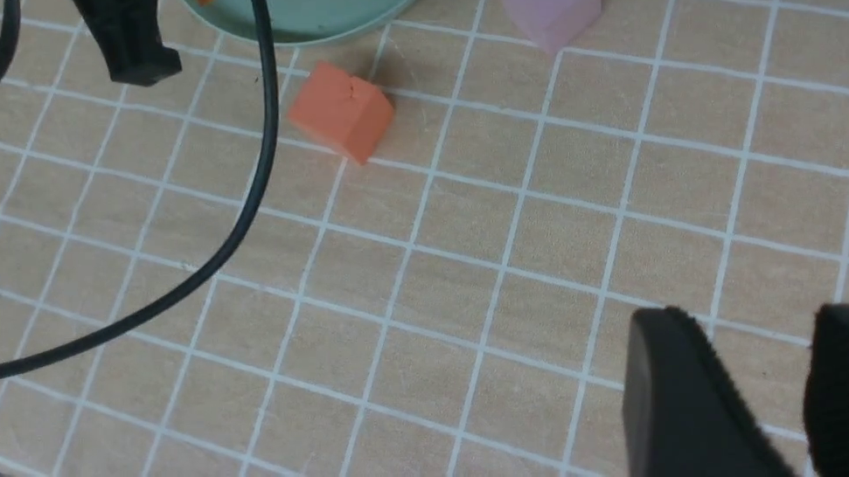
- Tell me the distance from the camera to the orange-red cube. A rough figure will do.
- Depth: 39 cm.
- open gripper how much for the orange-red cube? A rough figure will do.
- 5 cm, roughly.
